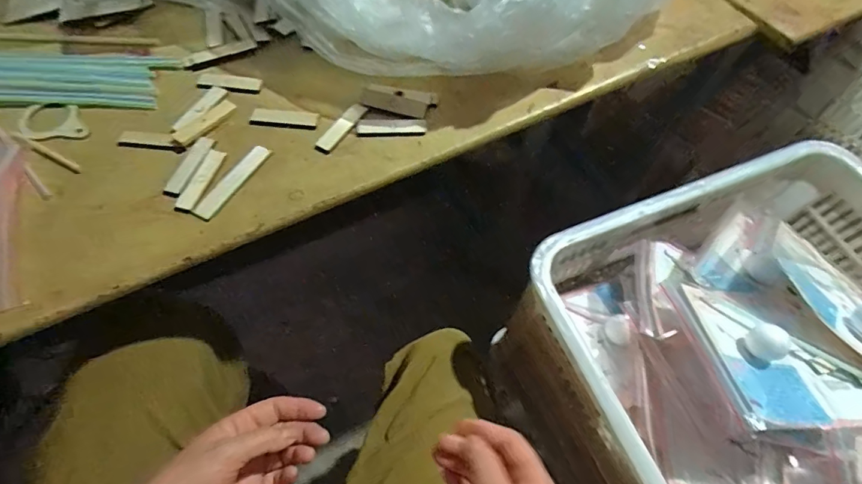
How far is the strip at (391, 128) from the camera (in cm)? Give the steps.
Endpoints: (355, 127), (426, 127)
Actual size ≈ 6.5 cm
Size in pixels = 426 - 355 = 71 px
Focal length ≈ 460 px
Distance from the camera = focal length * actual size / size in pixels = 460 * 6.5 / 71 = 42.1 cm
